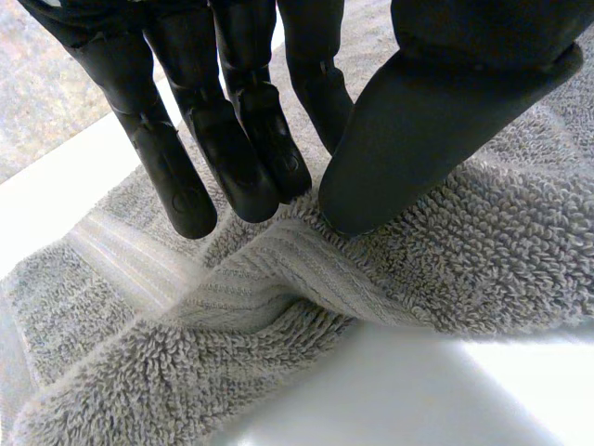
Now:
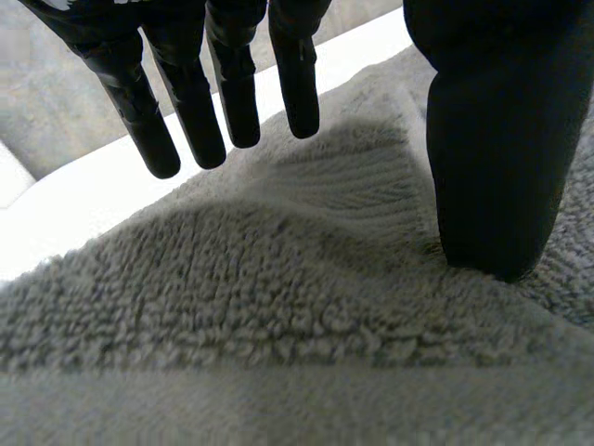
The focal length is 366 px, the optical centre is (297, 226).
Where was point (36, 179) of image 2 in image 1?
out of view
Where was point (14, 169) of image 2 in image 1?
out of view
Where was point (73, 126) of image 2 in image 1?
out of view
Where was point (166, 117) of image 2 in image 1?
[80, 134]
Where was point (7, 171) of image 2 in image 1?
out of view
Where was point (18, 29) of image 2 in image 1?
out of view
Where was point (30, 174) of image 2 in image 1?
out of view
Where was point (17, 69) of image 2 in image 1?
out of view
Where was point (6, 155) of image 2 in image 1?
out of view
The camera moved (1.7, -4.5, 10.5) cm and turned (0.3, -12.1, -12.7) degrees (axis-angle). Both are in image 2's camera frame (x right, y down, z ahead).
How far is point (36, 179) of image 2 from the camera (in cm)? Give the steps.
Same point in image 1: out of view, so can't triangulate
Estimated depth ≈ 61.0 cm
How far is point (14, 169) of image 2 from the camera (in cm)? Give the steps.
Same point in image 1: out of view, so can't triangulate
Estimated depth ≈ 56.0 cm
